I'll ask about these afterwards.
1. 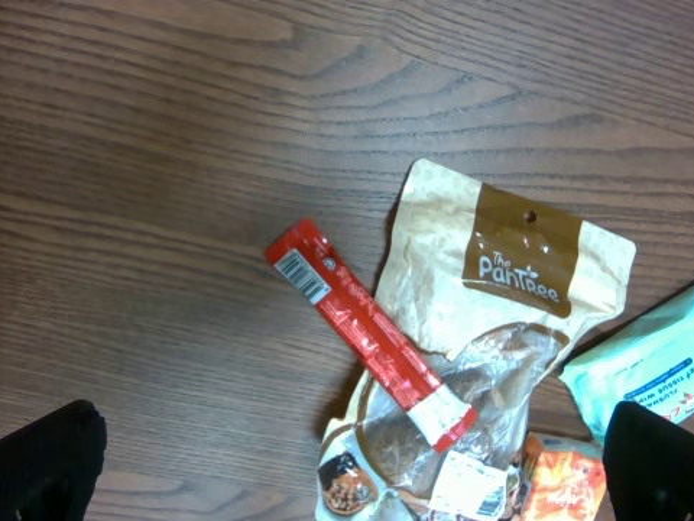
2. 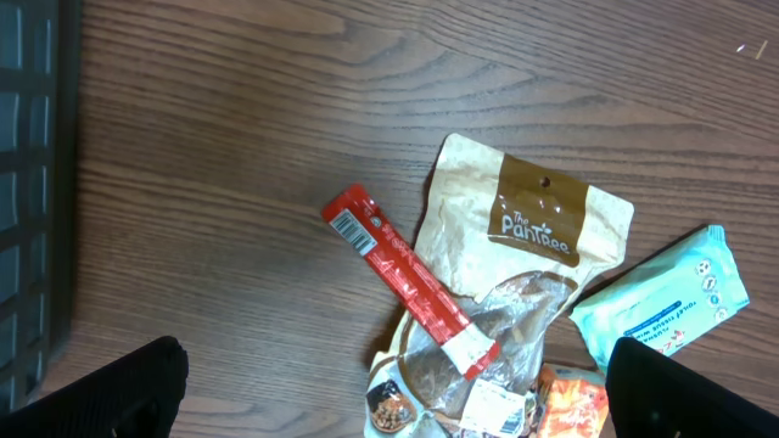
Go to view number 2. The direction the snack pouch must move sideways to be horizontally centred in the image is left.
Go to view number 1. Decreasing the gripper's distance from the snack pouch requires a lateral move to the right.
